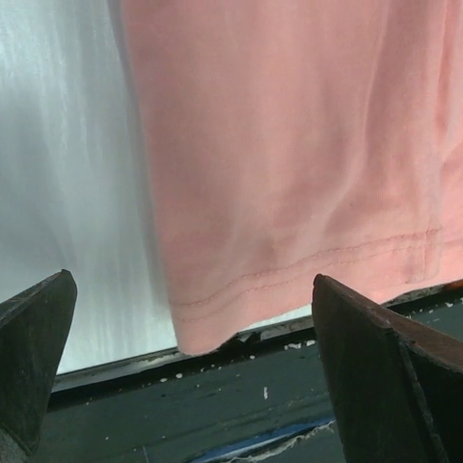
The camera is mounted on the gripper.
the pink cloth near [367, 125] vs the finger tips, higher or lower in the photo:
Higher.
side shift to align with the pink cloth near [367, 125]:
Right: 7.1 cm.
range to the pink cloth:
16.8 cm.
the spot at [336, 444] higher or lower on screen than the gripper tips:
Lower.
